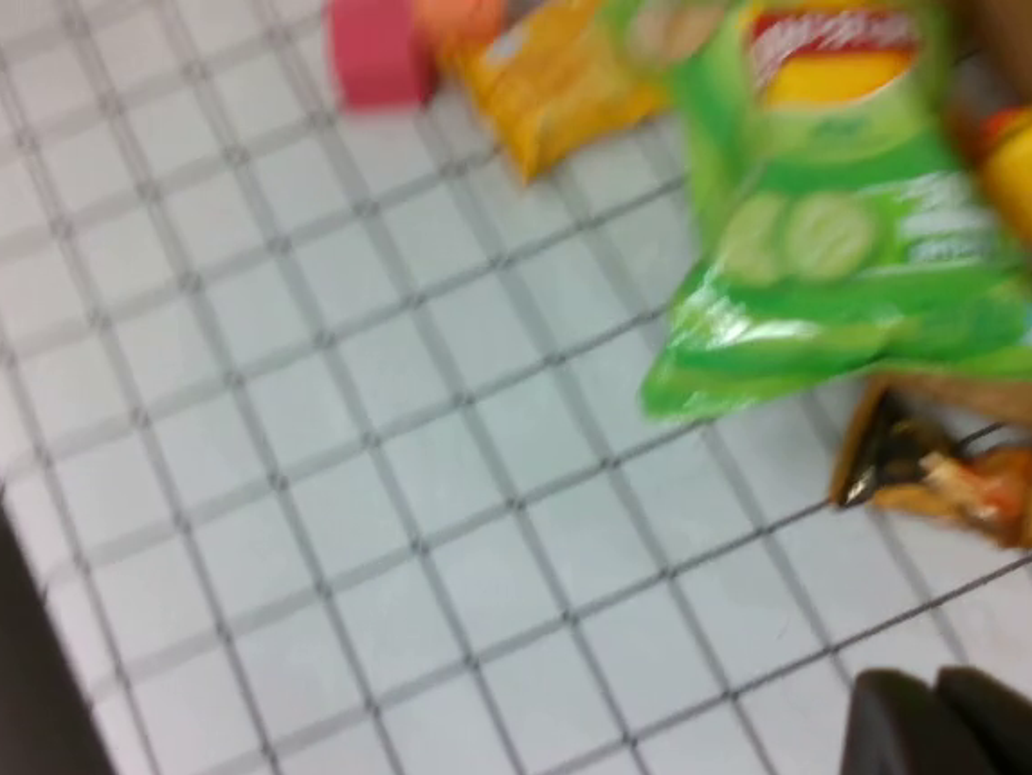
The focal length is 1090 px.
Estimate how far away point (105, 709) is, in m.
0.397
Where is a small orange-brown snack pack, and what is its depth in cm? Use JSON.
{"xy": [552, 85], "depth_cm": 42.8}
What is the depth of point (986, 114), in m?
0.431
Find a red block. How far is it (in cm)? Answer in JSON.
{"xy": [382, 63], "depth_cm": 43.6}
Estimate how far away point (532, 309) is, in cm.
42.8
